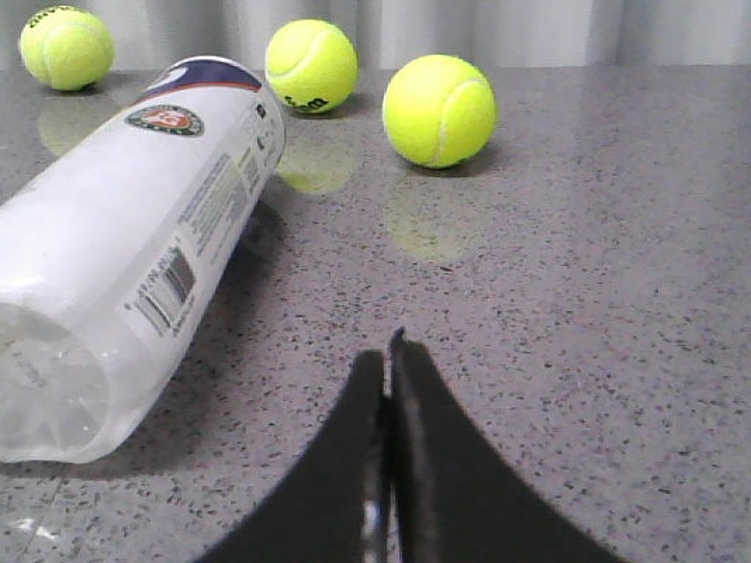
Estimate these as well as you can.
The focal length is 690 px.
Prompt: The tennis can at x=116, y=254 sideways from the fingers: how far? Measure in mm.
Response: About 79 millimetres left.

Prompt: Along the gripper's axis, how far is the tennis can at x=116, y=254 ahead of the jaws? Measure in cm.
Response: Estimated 8.4 centimetres.

